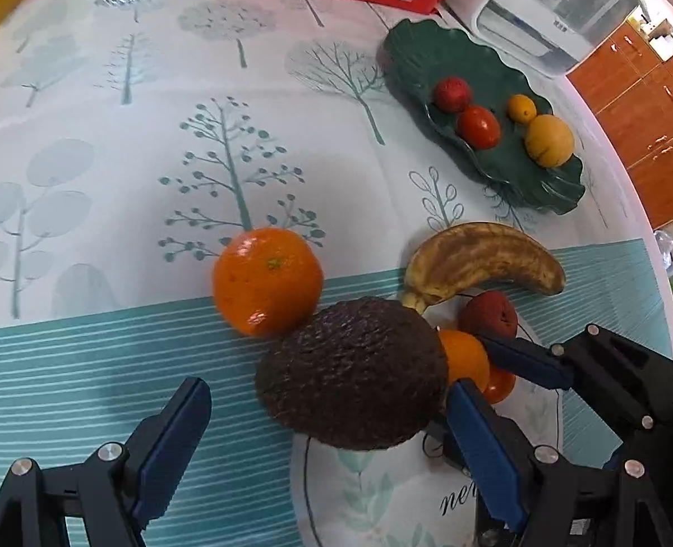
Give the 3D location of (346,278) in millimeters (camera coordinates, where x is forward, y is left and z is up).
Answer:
(179, -5, -3)

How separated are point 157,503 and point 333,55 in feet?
0.996

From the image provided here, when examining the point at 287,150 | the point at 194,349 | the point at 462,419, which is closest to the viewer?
the point at 462,419

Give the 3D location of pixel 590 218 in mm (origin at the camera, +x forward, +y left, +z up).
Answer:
(319, -297, 68)

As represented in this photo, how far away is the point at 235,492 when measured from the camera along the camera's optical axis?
125 mm

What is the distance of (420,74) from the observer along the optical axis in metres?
0.258

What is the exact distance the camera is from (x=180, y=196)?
162mm

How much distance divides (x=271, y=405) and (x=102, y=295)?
0.094m

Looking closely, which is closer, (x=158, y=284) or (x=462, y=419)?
(x=462, y=419)

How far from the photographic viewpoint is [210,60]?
0.661ft

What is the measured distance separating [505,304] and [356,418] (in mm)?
117

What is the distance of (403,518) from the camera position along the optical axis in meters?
0.144

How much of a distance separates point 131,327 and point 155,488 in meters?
0.088

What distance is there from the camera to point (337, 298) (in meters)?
0.174

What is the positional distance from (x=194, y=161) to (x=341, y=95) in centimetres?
12.0

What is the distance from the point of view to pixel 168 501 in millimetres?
69

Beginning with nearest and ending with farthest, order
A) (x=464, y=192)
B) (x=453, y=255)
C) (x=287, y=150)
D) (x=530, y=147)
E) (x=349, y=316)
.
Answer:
(x=349, y=316)
(x=453, y=255)
(x=287, y=150)
(x=464, y=192)
(x=530, y=147)

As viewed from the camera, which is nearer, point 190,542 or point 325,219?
point 190,542

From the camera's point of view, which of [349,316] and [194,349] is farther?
[194,349]

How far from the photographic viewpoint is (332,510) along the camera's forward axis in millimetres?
135

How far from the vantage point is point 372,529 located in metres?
0.137

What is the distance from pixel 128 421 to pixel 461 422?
0.133 metres

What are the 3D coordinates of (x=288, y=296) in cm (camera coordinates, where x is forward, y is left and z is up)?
(13.1, 1.8, -0.9)
